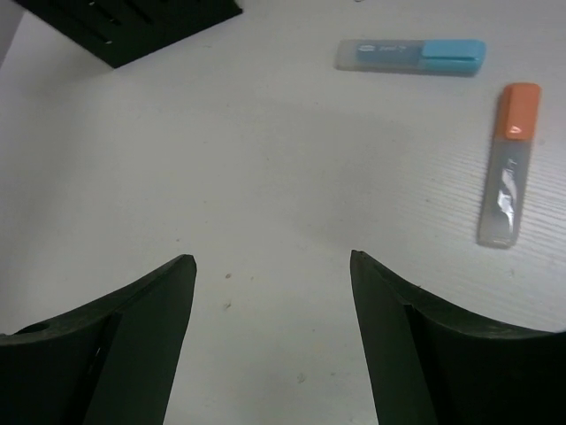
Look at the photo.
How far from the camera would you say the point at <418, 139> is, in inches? 11.0in
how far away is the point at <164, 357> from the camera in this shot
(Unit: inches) 4.3in
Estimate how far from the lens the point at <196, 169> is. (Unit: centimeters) 36.1cm
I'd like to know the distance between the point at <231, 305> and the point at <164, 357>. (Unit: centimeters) 21.1cm
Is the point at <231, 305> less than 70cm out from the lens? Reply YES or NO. YES
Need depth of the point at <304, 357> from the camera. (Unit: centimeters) 28.4cm
